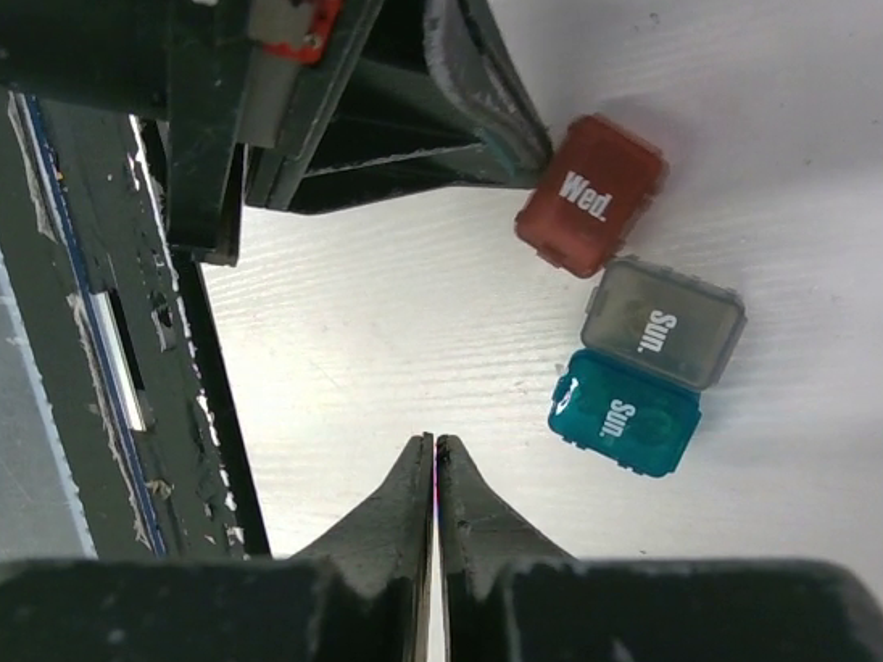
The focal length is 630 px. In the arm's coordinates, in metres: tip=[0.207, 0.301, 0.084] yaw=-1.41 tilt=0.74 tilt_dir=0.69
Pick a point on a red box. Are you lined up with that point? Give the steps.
Red box: pixel (601, 179)
Going straight down, the gripper lands at: (527, 371)
Offset right in the picture ≈ 0.026 m
Offset up in the picture ≈ 0.062 m
Picture right, in the arm's axes = (cos(yaw), sin(yaw)) = (cos(-1.41), sin(-1.41)) = (0.160, -0.987)
Picture up, in the arm's axes = (-sin(yaw), cos(yaw)) = (0.987, 0.160)
Move = offset right × picture right + offset up × picture up = 0.026 × (0.160, -0.987) + 0.062 × (0.987, 0.160) = (0.065, -0.016) m
New position = tip + move = (0.207, 0.301) + (0.065, -0.016) = (0.272, 0.285) m
Distance to move = √(0.065² + (-0.016)²) = 0.067 m
Lined up (within 0.02 m)? 0.067 ≥ 0.02, so no
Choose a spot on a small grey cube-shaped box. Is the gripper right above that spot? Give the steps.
Small grey cube-shaped box: pixel (656, 318)
Going straight down, the gripper lands at: (527, 371)
Offset right in the picture ≈ 0.043 m
Offset up in the picture ≈ 0.026 m
Picture right, in the arm's axes = (cos(yaw), sin(yaw)) = (cos(-1.41), sin(-1.41)) = (0.160, -0.987)
Picture up, in the arm's axes = (-sin(yaw), cos(yaw)) = (0.987, 0.160)
Move = offset right × picture right + offset up × picture up = 0.043 × (0.160, -0.987) + 0.026 × (0.987, 0.160) = (0.033, -0.038) m
New position = tip + move = (0.207, 0.301) + (0.033, -0.038) = (0.240, 0.263) m
Distance to move = √(0.033² + (-0.038)²) = 0.050 m
Lined up (within 0.02 m)? 0.050 ≥ 0.02, so no
